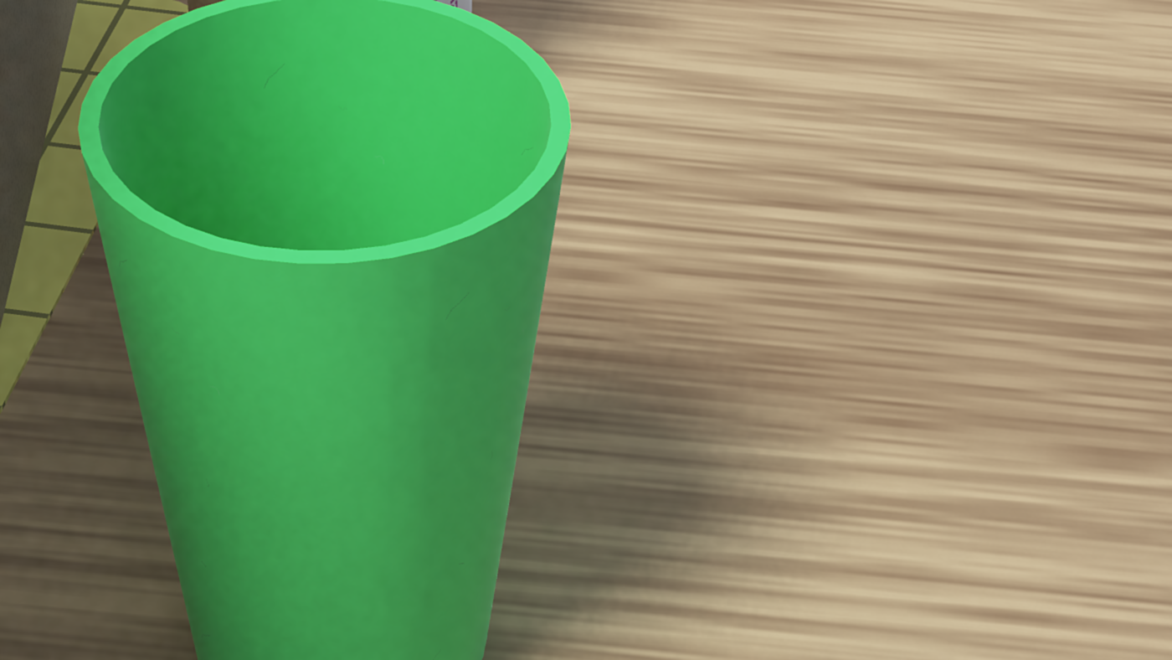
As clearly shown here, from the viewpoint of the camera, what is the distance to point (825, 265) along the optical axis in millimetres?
547

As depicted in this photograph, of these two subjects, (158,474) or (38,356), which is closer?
(158,474)

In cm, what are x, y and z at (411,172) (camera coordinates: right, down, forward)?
(-2.9, -2.7, 42.9)

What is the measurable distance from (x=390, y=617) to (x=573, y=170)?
0.583 ft

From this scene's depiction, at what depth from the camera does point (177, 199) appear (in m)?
0.417

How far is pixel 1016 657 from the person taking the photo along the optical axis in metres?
0.458

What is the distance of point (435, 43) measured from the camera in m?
0.414

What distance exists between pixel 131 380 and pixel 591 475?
9.5cm

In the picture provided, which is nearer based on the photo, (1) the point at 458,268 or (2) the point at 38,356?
(1) the point at 458,268

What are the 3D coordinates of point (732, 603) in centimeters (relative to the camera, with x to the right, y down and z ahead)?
(2.7, 5.0, 46.6)

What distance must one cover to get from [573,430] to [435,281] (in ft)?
0.456

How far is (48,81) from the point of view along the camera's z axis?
574 mm

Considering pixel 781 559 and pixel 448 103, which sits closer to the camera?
pixel 448 103

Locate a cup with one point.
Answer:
(330, 363)

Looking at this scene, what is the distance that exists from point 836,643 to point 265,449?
4.91 inches

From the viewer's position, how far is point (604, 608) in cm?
46.4

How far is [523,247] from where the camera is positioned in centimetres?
37.8

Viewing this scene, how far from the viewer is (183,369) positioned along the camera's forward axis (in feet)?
1.254
